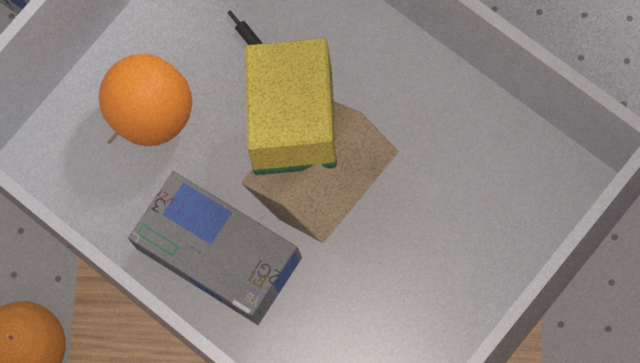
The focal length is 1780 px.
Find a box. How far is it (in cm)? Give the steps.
Location: (322, 187)
Opposite edges: (277, 217), (368, 121)
Apparent size = sqrt((368 - 277)^2 + (217 - 121)^2) = 132 px
Actual size: about 9.8 cm
Distance = focal length * actual size / apparent size = 1780 * 9.8 / 132 = 132.2 cm
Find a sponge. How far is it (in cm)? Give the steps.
Location: (290, 106)
Opposite edges: (285, 41), (293, 171)
Apparent size = sqrt((293 - 285)^2 + (171 - 41)^2) = 130 px
Actual size: about 9.4 cm
Distance = focal length * actual size / apparent size = 1780 * 9.4 / 130 = 128.7 cm
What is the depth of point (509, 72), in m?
1.262
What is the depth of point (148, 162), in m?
1.317
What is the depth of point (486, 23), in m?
1.202
